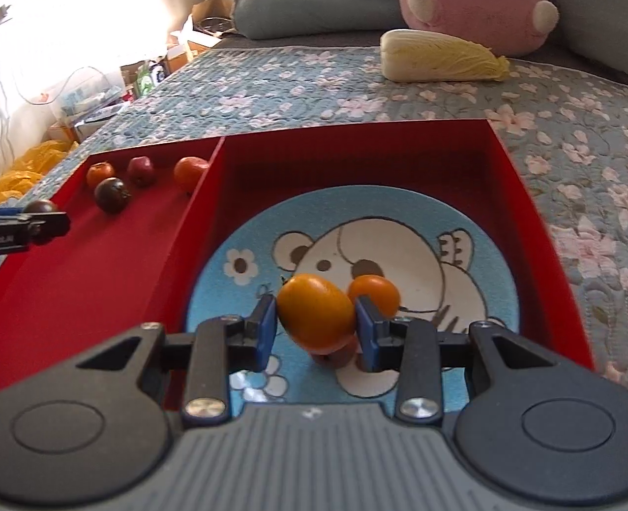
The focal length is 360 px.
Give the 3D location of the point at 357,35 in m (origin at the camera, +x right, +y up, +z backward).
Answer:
(0.096, 0.475, -0.691)

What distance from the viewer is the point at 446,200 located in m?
0.29

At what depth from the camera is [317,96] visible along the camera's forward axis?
49.3cm

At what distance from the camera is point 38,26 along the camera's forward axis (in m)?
0.94

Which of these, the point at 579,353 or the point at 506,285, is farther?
the point at 506,285

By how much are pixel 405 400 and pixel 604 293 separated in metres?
0.25

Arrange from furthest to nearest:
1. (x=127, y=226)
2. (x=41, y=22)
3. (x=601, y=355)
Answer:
(x=41, y=22) > (x=127, y=226) > (x=601, y=355)

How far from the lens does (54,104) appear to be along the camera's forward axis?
3.347 ft

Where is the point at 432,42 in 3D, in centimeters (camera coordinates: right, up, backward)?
(17.1, 30.0, -43.9)

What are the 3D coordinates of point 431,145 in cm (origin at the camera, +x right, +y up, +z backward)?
(9.9, 9.1, -28.8)

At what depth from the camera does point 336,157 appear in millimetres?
306

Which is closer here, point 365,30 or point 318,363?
point 318,363

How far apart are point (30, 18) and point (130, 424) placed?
166.6 cm

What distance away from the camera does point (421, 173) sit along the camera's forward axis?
304 millimetres

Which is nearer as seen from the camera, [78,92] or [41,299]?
[41,299]

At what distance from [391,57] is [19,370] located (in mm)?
588

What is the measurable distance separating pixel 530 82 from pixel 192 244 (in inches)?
20.60

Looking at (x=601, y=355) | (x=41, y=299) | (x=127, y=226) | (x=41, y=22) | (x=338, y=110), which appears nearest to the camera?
(x=601, y=355)

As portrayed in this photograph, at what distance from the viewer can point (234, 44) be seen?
2.511ft

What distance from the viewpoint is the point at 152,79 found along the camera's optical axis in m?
1.42

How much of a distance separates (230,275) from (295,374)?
0.09 metres

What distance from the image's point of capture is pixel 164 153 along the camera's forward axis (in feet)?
1.31

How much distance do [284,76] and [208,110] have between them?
0.15m
